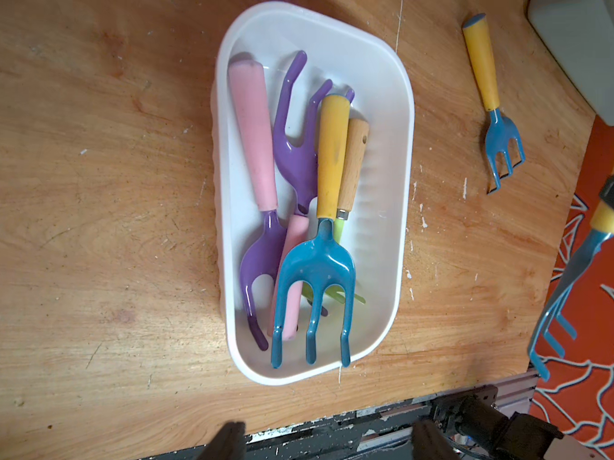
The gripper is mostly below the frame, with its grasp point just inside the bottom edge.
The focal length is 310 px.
Need the left-right offset of the wooden handle at pixel (357, 129) wrt the fingertips.
(a) left 1.2 in
(b) right 1.2 in
(b) right 1.2 in
quick one: wrist camera frame, up or down for the fingers to point at the wooden handle at pixel (357, 129)
(a) up
(b) down
(a) up
Gripper needs to go left or right to reach the white storage box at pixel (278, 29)?
(a) right
(b) left
(b) left
